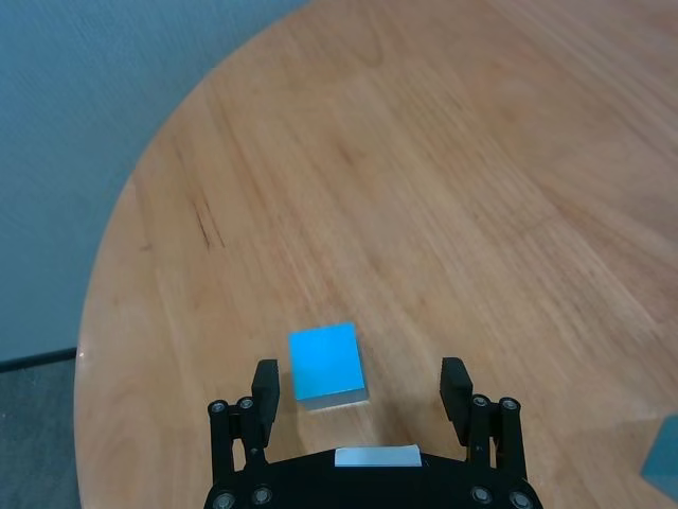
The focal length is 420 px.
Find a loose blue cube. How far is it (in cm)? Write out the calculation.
Position in the image: (328, 365)
Opposite edges: (319, 326), (333, 406)
Apparent size = sqrt((333 - 319)^2 + (406 - 326)^2) = 81 px
True size ≈ 3.7 cm
Distance from the camera = focal length * true size / apparent size = 420 * 3.7 / 81 = 19.2 cm
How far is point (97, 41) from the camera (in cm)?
39.1
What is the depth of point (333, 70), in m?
0.315
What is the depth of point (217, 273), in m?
0.243
